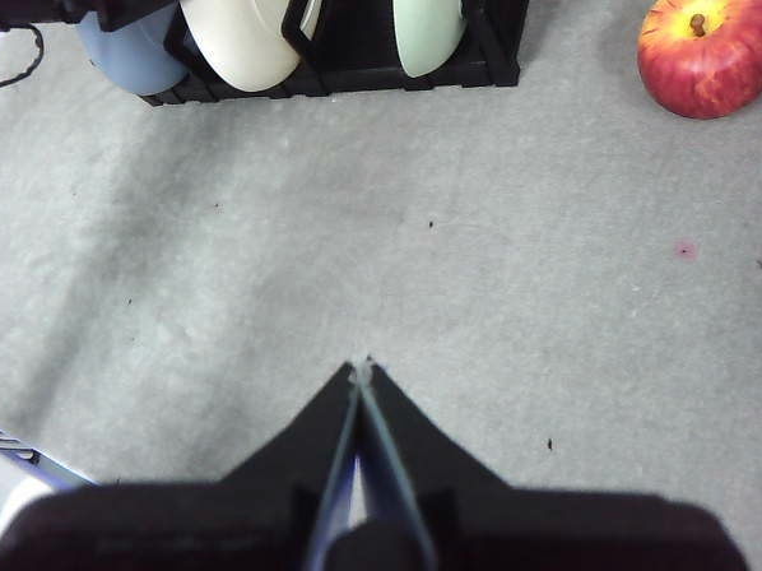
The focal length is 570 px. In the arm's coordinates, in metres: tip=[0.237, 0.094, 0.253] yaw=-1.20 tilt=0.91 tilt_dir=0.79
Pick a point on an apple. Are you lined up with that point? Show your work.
Apple: pixel (701, 42)
Spot straight below the gripper: (567, 485)
Offset right in the picture ≈ 0.106 m
Offset up in the picture ≈ 0.207 m
Picture right, in the arm's axes = (cos(yaw), sin(yaw)) = (cos(-1.20), sin(-1.20)) = (0.362, -0.932)
Picture up, in the arm's axes = (-sin(yaw), cos(yaw)) = (0.932, 0.362)
Move = offset right * picture right + offset up * picture up = 0.106 * (0.362, -0.932) + 0.207 * (0.932, 0.362) = (0.231, -0.024) m
New position = tip + move = (0.237, 0.094) + (0.231, -0.024) = (0.468, 0.070) m
Distance to move = sqrt(0.231^2 + (-0.024)^2) = 0.232 m
Lined up (within 0.02 m)? 0.232 >= 0.02, so no
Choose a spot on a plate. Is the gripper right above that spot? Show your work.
Plate: pixel (233, 17)
Spot straight below the gripper: (567, 485)
Offset right in the picture ≈ -0.159 m
Offset up in the picture ≈ 0.292 m
Picture right, in the arm's axes = (cos(yaw), sin(yaw)) = (cos(-1.20), sin(-1.20)) = (0.362, -0.932)
Picture up, in the arm's axes = (-sin(yaw), cos(yaw)) = (0.932, 0.362)
Move = offset right * picture right + offset up * picture up = -0.159 * (0.362, -0.932) + 0.292 * (0.932, 0.362) = (0.215, 0.254) m
New position = tip + move = (0.237, 0.094) + (0.215, 0.254) = (0.452, 0.348) m
Distance to move = sqrt(0.215^2 + 0.254^2) = 0.333 m
Lined up (within 0.02 m)? 0.333 >= 0.02, so no
